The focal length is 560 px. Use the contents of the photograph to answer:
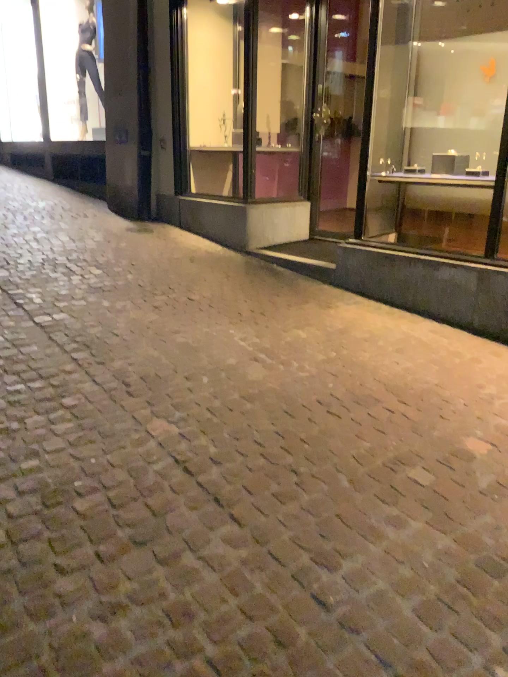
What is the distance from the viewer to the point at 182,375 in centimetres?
289

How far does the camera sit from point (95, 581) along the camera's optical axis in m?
1.62

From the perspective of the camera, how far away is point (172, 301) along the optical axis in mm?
3980

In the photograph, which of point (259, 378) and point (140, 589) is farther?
point (259, 378)

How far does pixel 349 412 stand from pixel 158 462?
95 centimetres

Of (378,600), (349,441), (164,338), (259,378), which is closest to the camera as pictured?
(378,600)

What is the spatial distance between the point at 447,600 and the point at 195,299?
2816 mm

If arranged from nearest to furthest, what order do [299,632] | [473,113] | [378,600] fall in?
[299,632] < [378,600] < [473,113]

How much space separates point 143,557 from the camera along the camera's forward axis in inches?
68.0

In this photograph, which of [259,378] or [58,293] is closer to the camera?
[259,378]

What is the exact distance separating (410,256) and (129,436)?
8.67 ft

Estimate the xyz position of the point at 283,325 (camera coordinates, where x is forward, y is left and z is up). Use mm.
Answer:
(3699, -198, 38)

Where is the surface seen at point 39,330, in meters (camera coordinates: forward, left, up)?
(3.29, 1.25, 0.00)

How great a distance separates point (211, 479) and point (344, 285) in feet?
9.17

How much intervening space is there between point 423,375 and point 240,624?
193 cm

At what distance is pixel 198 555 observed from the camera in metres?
1.76

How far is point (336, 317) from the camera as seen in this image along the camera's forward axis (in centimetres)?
393

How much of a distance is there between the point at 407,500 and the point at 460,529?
0.68 feet

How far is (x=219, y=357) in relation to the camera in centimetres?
314

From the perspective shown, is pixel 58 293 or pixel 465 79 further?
pixel 465 79

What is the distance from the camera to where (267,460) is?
2.26 metres

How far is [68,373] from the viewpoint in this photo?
2816 mm

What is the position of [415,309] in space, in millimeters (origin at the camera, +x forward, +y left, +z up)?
(4129, -1191, 159)
